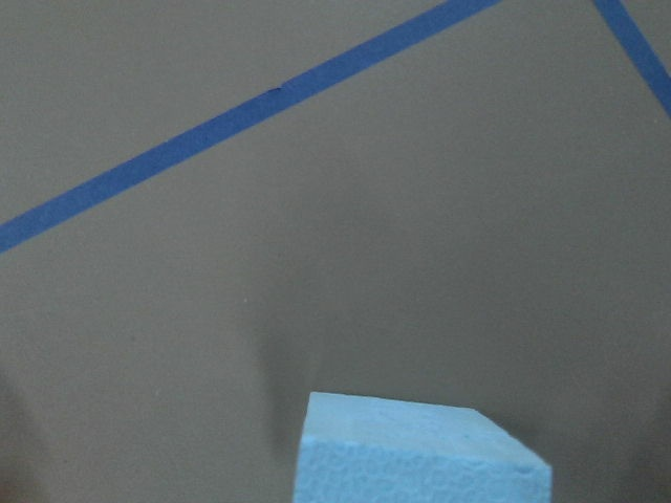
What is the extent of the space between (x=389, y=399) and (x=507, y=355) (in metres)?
0.045

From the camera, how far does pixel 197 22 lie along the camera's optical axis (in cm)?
18.9

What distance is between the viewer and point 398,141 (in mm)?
184

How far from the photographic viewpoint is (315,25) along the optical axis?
0.622 ft

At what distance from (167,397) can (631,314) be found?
0.170m

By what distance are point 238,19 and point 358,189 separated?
8.2 cm

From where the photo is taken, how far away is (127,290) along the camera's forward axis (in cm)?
17.7

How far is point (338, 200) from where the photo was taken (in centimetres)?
18.1

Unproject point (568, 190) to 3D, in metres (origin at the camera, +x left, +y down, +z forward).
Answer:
(-0.087, -0.024, 0.182)

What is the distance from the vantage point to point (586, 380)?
0.174m

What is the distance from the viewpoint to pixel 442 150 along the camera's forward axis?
184 millimetres

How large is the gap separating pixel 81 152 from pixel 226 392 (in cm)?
10.5

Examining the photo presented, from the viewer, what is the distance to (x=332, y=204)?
181mm

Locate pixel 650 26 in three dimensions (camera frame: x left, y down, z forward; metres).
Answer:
(-0.124, -0.089, 0.190)

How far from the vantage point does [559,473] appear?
170 millimetres

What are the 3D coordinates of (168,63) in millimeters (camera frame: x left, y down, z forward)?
(64, -73, 187)

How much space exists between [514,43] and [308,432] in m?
0.162

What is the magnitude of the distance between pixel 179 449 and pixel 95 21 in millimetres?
165
